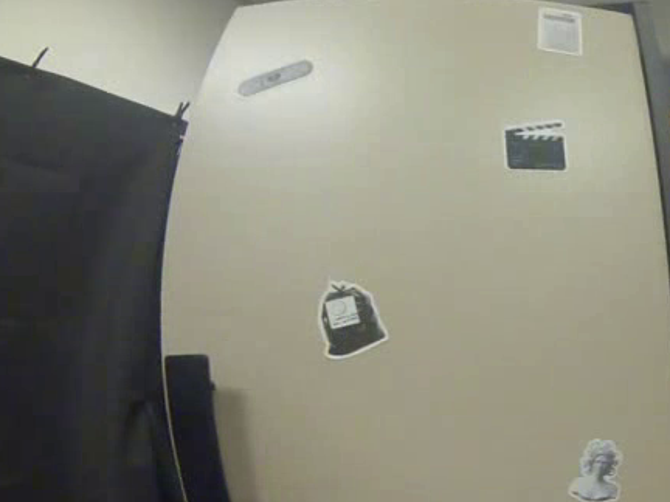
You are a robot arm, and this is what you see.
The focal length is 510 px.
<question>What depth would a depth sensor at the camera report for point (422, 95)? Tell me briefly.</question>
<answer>0.305m, roughly.</answer>
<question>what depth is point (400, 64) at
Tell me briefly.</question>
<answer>0.316m.</answer>
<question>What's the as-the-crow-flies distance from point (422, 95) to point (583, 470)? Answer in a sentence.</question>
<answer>I'd say 0.278m.</answer>
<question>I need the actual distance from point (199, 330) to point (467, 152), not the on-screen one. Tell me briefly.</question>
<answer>Straight line: 0.195m.</answer>
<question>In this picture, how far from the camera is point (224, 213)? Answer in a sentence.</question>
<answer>The depth is 0.303m.</answer>
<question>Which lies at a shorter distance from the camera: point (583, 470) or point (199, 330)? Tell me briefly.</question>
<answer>Going with point (583, 470).</answer>
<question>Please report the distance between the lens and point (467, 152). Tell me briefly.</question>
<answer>Around 0.288m.</answer>
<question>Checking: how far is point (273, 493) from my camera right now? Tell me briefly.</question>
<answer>Approximately 0.254m.</answer>
